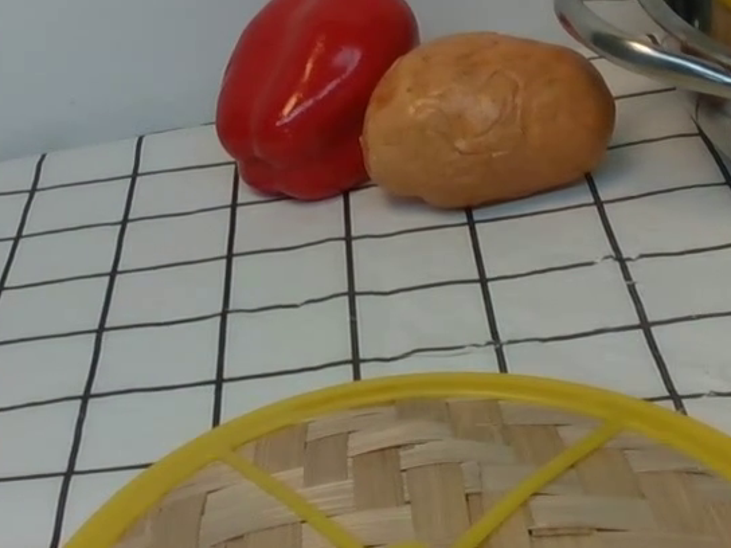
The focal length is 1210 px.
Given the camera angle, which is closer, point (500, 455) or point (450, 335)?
point (500, 455)

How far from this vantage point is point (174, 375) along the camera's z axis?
16.53 inches

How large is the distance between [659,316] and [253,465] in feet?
0.494

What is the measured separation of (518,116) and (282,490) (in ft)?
0.594

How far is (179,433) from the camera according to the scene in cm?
39.3

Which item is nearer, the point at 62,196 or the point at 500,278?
the point at 500,278

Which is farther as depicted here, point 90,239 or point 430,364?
point 90,239

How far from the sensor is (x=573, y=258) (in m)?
0.451

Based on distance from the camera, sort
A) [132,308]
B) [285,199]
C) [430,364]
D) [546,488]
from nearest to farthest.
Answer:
[546,488] < [430,364] < [132,308] < [285,199]

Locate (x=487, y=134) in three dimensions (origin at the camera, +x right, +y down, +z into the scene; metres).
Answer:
(0.044, -0.051, 0.455)

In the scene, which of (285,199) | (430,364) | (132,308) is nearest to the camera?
(430,364)

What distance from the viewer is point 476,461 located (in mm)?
344

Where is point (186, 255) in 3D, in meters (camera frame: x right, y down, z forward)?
(-0.072, -0.007, 0.486)

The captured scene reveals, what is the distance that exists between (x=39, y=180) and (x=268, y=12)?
5.37 inches

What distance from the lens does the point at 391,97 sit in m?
0.467

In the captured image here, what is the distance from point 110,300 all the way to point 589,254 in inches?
7.14

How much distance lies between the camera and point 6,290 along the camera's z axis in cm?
48.1

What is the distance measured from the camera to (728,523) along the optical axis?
1.023 ft

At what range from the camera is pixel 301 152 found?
0.488 metres

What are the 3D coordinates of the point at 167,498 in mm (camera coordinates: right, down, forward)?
(-58, 66, 350)

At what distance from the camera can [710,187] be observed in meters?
0.480

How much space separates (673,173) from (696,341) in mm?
108

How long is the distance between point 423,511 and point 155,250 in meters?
0.207
